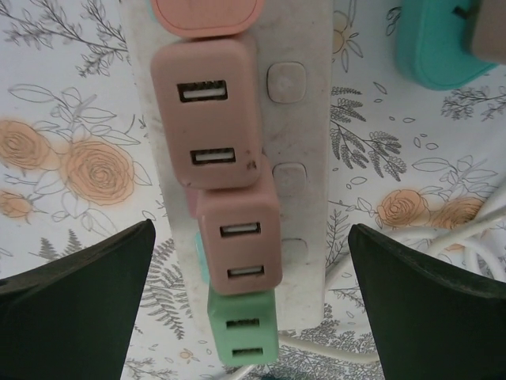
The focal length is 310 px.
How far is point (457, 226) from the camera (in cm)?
19.2
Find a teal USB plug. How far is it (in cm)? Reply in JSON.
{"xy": [243, 320], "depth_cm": 11.7}
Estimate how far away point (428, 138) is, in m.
0.17
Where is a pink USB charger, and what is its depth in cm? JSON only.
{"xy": [190, 19], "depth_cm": 7.5}
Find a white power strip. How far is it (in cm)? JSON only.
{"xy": [292, 32], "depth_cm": 11.3}
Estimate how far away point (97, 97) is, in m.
0.15
